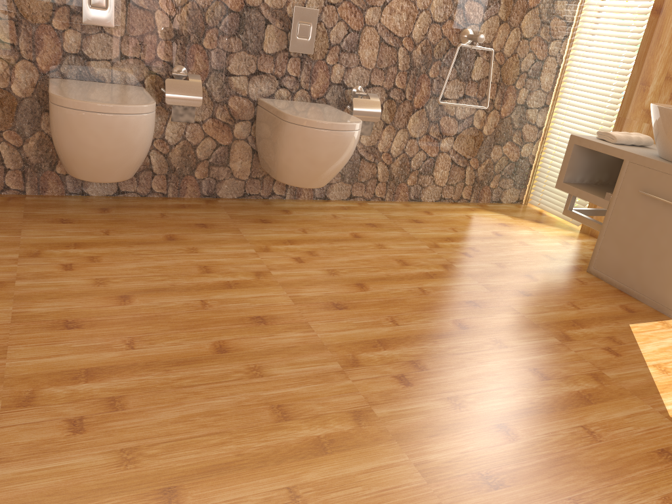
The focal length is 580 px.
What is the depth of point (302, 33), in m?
2.69
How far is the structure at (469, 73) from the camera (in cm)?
306.3
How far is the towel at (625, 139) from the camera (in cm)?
274.3
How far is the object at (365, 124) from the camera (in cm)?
289.3
